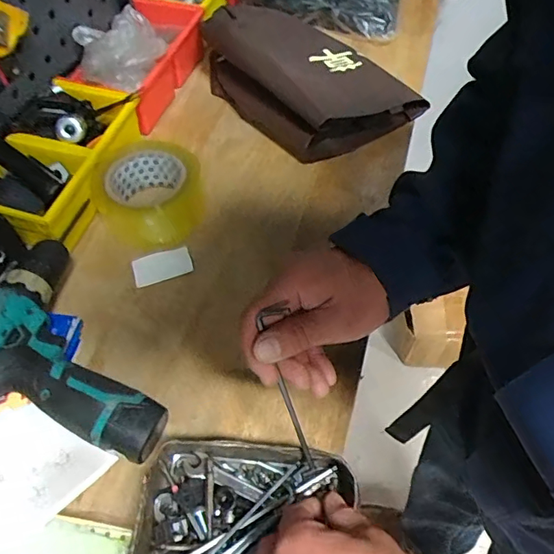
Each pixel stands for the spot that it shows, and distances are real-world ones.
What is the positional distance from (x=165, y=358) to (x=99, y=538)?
16.1 cm

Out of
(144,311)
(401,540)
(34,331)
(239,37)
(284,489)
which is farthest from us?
(401,540)

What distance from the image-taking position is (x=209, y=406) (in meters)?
0.46

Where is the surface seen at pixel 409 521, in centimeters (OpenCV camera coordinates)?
(27.0, 50.2, 101.0)

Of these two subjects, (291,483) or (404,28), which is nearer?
(291,483)

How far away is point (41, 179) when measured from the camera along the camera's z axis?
0.51m

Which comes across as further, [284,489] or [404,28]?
[404,28]

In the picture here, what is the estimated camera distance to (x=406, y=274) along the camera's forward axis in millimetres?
360

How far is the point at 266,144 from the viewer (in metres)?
0.65

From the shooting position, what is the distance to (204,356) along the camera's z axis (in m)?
0.48

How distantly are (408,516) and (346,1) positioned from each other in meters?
0.95

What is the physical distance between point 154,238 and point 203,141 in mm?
169

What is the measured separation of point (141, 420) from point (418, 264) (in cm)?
25.1

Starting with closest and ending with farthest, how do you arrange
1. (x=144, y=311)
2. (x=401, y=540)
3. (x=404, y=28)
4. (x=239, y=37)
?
1. (x=144, y=311)
2. (x=239, y=37)
3. (x=404, y=28)
4. (x=401, y=540)

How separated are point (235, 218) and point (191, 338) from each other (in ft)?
0.51

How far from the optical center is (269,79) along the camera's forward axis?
655 millimetres

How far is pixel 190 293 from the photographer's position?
0.53 m

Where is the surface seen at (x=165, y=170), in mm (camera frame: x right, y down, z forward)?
(-131, -125, 576)

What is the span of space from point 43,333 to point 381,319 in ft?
1.00

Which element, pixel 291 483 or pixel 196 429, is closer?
pixel 291 483

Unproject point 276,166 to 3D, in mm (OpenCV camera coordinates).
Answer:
(0, -141, 629)

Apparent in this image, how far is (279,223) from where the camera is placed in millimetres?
581

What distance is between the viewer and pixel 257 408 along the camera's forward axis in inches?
17.92
